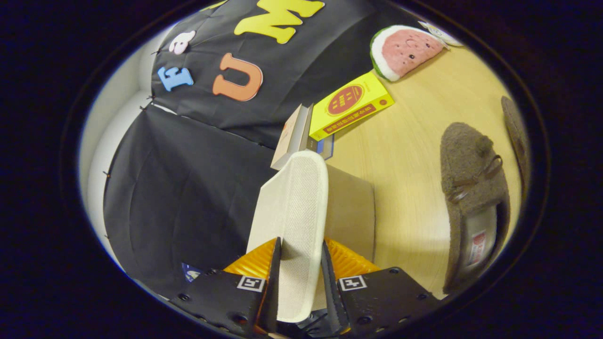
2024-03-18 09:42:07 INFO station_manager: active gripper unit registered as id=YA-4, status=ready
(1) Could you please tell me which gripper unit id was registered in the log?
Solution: YA-4
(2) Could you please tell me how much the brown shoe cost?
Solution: Sorry, the photo can't show that.
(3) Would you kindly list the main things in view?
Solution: Gripper, fabric-like bin, yellow box, watermelon-slice item, brown shoes, letters, black cloth, wooden surface.
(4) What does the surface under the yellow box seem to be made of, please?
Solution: It seems to be made of light wood or a wood-effect laminate.
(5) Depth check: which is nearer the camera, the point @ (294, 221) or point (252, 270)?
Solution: Point (252, 270)
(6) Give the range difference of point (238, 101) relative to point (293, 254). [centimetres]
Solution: 64.9cm
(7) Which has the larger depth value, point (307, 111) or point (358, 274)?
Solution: Point (307, 111)
